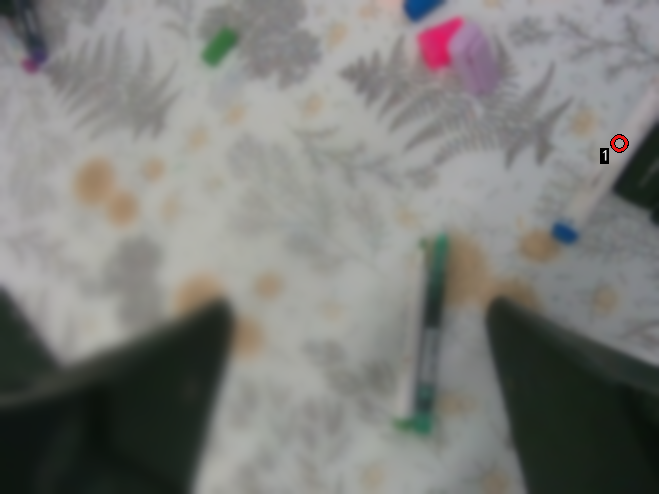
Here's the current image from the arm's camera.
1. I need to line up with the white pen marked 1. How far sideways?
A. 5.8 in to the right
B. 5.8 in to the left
A
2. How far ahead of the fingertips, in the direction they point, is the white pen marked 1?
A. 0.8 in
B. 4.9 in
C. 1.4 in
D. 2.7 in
B
